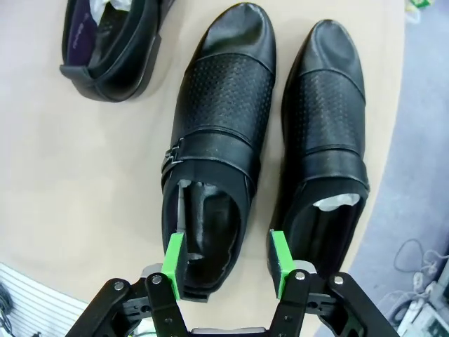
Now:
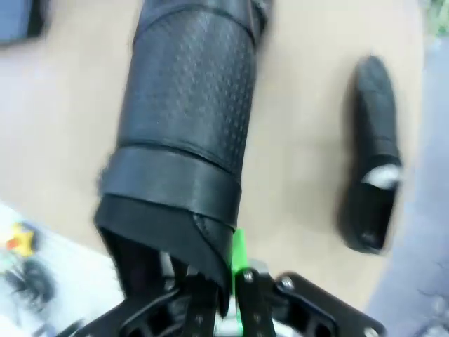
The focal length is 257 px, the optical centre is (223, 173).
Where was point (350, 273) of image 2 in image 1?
hidden
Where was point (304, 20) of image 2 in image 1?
out of view
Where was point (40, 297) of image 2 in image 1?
[0, 310]
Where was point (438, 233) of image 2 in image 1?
[414, 211]
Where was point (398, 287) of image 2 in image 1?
[373, 267]
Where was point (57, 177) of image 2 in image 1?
out of view
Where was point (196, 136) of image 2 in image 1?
moved
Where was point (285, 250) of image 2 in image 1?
hidden
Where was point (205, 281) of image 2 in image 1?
on the gripper
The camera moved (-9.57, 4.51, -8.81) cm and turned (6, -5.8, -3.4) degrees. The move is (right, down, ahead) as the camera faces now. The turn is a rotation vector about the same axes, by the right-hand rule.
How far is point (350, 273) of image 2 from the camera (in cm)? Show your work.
Match in image 1: hidden, so can't triangulate
Depth by eye ≈ 36.7 cm
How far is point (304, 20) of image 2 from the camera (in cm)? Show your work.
Match in image 1: out of view, so can't triangulate
Depth by eye ≈ 33.0 cm
